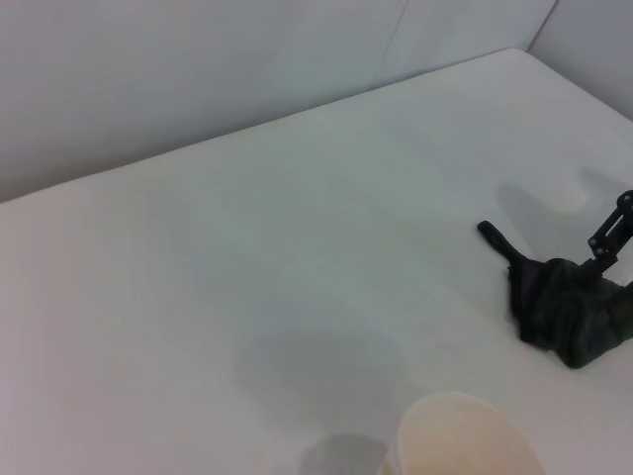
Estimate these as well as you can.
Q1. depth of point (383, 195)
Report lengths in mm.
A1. Around 513mm.

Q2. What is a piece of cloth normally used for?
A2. Cloth is commonly used for wiping and cleaning, or for making clothes.

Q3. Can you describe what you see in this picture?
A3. A dark, crumpled fabric-like item lies on a plain white surface near the right edge, with part of a black device next to it, a pale rounded object at the bottom, and light grey walls or panels behind.

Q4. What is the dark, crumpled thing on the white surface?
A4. It looks like a bunched-up piece of dark fabric.

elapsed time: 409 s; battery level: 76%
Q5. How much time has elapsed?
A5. 409 seconds have elapsed.

